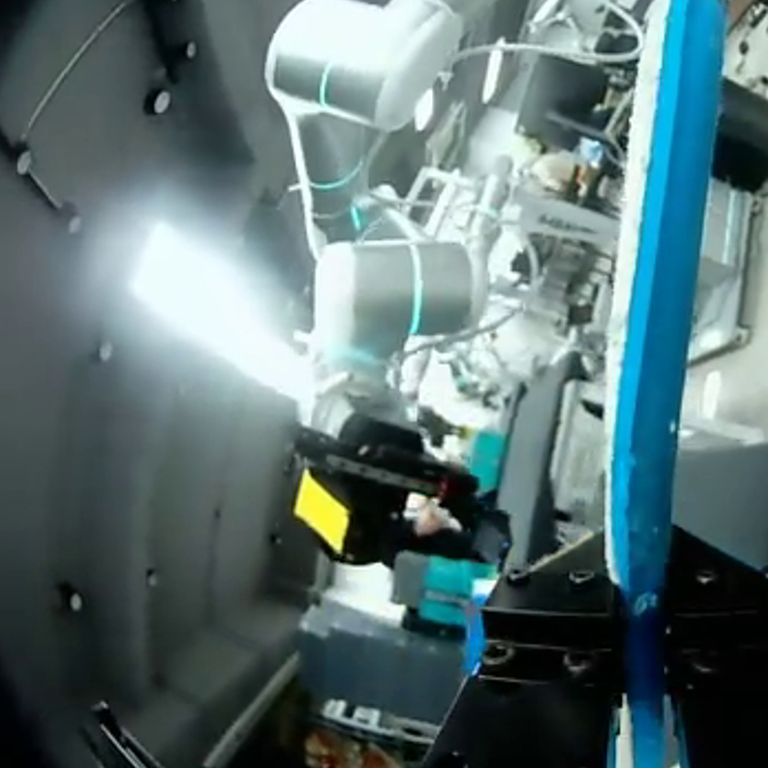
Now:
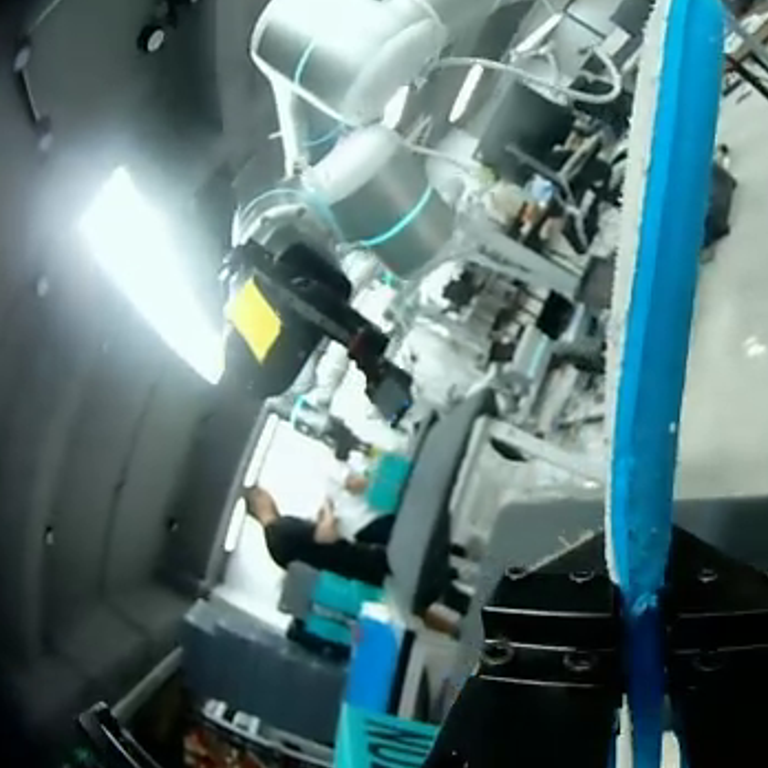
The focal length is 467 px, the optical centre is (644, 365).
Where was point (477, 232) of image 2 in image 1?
[535, 203]
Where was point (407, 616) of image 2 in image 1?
hidden
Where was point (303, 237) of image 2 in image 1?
moved
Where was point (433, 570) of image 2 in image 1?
[541, 539]
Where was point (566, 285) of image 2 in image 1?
hidden
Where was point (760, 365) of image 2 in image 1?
out of view
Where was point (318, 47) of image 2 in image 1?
[336, 66]
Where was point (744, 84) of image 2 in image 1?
out of view
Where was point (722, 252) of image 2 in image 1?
out of view
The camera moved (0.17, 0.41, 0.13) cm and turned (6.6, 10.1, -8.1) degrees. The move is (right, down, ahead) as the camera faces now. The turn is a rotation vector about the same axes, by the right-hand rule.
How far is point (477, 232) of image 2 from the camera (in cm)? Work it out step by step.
Same point in image 1: (535, 203)
Lens distortion: too large to triangulate
Depth ≈ 195.7 cm
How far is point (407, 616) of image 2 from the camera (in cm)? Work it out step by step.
Same point in image 1: hidden, so can't triangulate
Depth ≈ 109.5 cm
